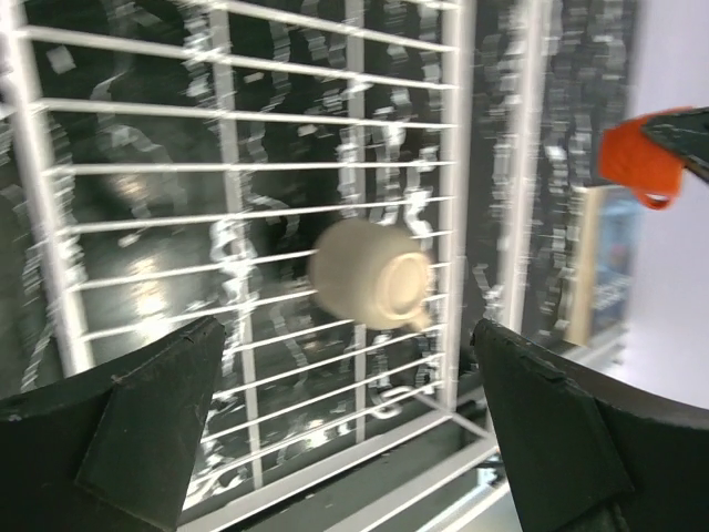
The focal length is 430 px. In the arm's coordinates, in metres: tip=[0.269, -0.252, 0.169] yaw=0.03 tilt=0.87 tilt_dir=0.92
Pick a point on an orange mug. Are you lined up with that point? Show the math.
Orange mug: pixel (632, 161)
Going straight down, the gripper lands at: (202, 252)
Gap right in the picture ≈ 0.275 m
Gap up in the picture ≈ 0.062 m
Picture right, in the arm's axes = (cos(yaw), sin(yaw)) = (cos(0.03), sin(0.03)) = (1.000, 0.030)
Picture up, in the arm's axes = (-sin(yaw), cos(yaw)) = (-0.030, 1.000)
Move = gap right · picture right + gap up · picture up = 0.275 · (1.000, 0.030) + 0.062 · (-0.030, 1.000) = (0.273, 0.070) m
New position = tip + move = (0.269, -0.252) + (0.273, 0.070) = (0.542, -0.182) m
Distance to move = √(0.273² + 0.070²) = 0.282 m
Lined up (within 0.02 m)? 0.282 ≥ 0.02, so no
